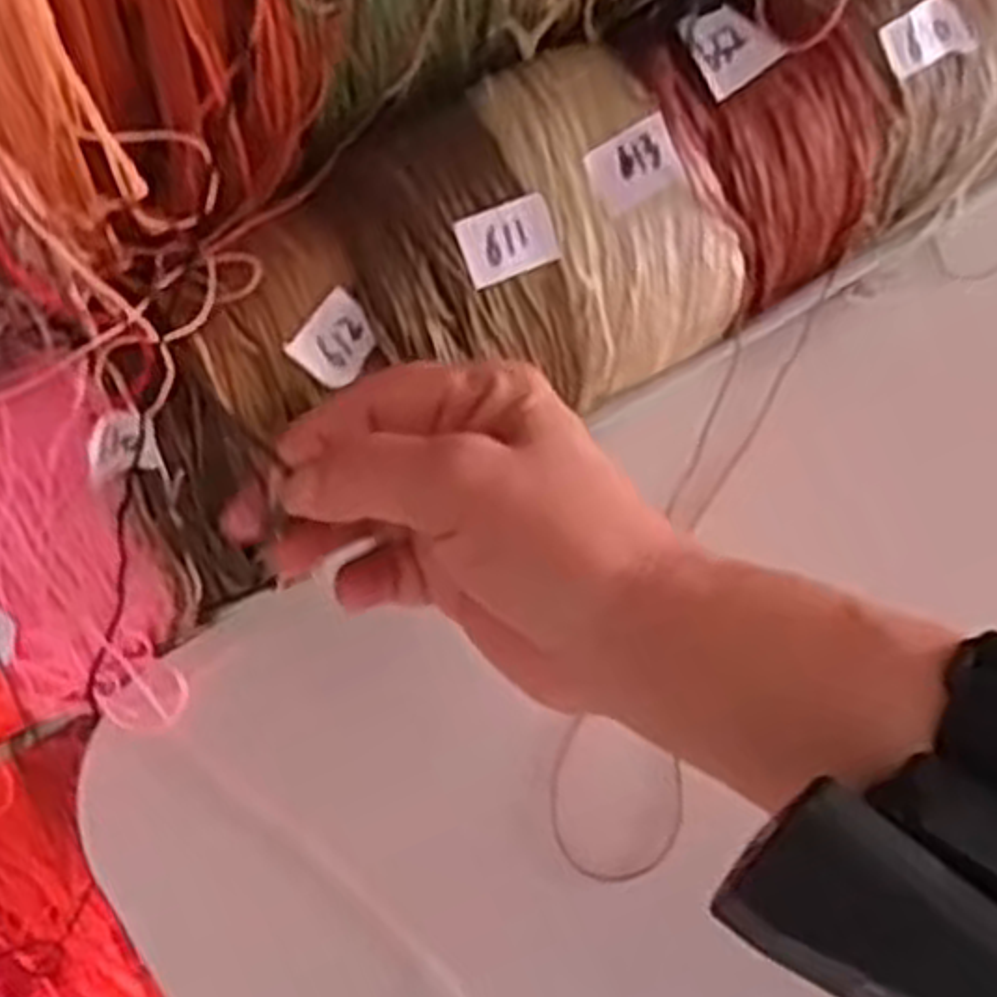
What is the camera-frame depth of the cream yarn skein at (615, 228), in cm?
37.9
